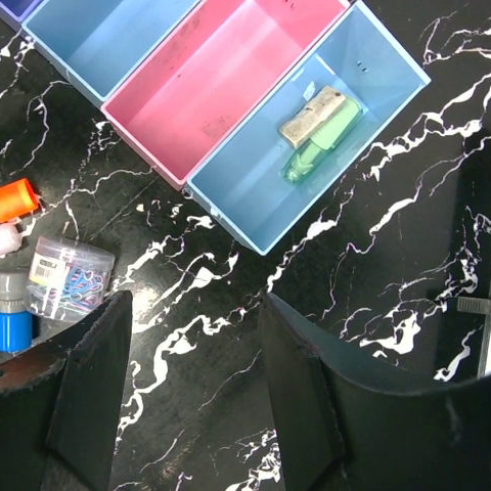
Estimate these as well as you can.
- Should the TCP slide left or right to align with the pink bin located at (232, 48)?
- Right
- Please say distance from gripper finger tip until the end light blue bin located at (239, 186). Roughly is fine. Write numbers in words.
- Twenty-one centimetres
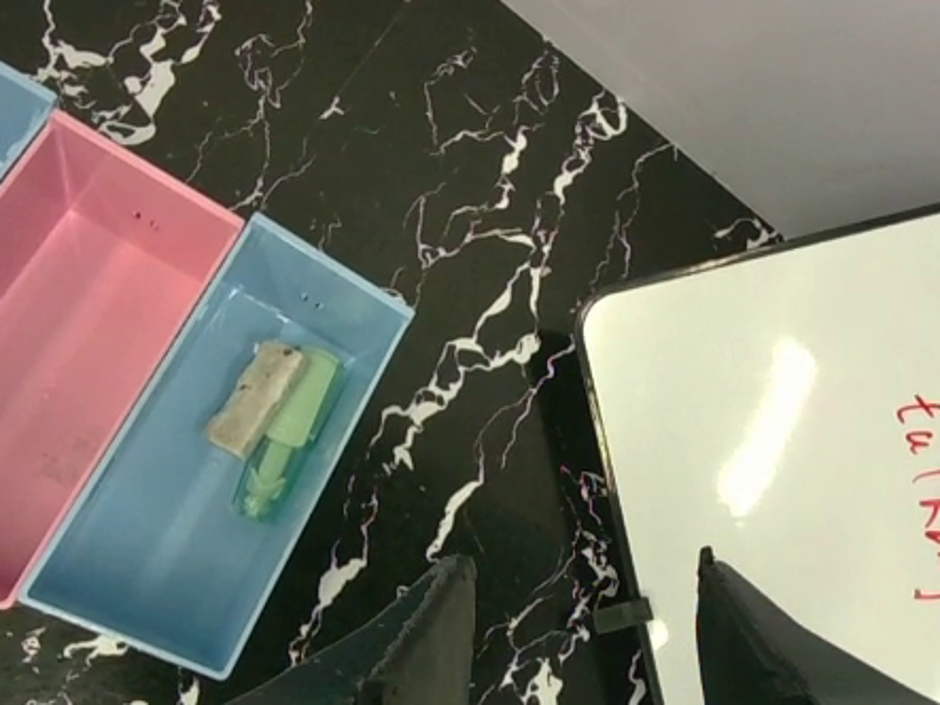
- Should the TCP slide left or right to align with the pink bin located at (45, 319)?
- Left
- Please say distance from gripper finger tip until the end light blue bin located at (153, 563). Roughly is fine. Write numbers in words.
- Twenty-eight centimetres
